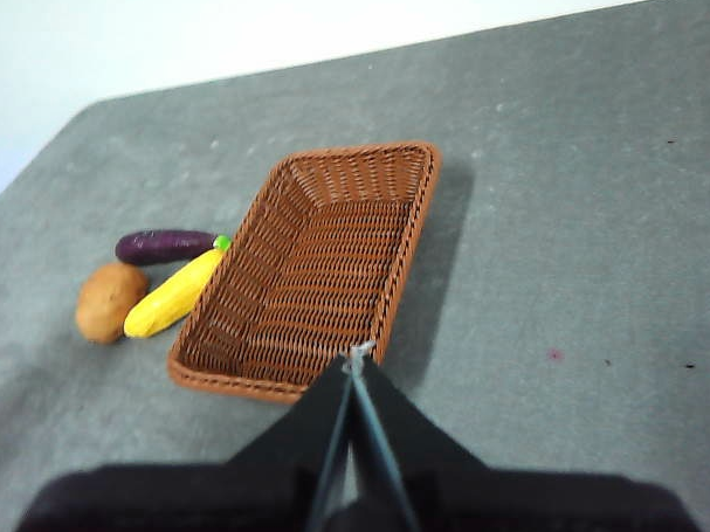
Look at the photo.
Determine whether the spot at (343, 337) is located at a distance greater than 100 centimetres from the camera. No.
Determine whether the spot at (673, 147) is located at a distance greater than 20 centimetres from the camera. Yes.
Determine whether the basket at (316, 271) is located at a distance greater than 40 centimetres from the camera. Yes.
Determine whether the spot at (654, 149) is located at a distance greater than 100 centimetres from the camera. No.
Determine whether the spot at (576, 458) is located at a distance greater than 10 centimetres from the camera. Yes.
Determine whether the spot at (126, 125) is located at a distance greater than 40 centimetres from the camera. Yes.
